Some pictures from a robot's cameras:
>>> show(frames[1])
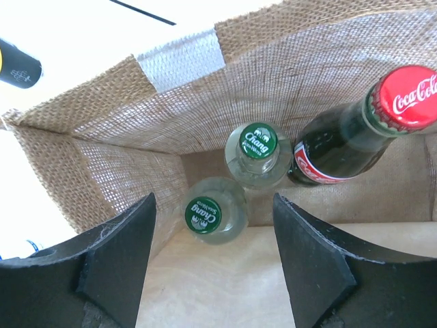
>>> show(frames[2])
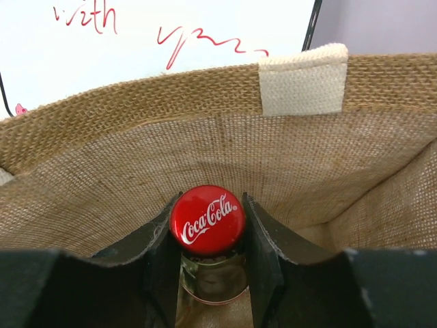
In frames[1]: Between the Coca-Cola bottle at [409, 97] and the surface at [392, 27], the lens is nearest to the Coca-Cola bottle at [409, 97].
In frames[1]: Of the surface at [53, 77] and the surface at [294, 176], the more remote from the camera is the surface at [53, 77].
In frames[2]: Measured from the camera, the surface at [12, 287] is 0.032 metres away.
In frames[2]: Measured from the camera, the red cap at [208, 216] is 0.111 metres away.
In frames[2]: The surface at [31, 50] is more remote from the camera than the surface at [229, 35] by 0.093 metres.
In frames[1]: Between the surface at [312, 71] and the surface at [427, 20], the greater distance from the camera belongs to the surface at [312, 71].
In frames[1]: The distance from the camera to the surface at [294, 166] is 0.252 metres.
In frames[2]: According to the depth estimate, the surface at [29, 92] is 0.383 metres from the camera.
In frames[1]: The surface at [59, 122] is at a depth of 0.132 metres.
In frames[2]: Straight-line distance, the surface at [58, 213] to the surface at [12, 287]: 0.161 metres.
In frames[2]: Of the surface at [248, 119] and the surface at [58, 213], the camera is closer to the surface at [248, 119].
